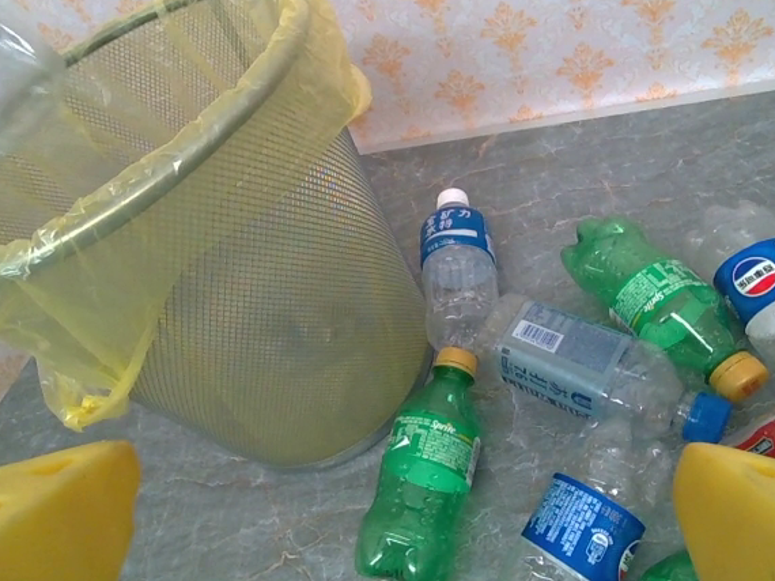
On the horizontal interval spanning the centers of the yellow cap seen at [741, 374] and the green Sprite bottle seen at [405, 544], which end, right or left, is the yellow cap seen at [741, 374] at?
right
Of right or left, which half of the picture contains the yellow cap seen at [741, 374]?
right
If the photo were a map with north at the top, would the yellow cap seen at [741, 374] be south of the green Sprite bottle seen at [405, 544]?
no
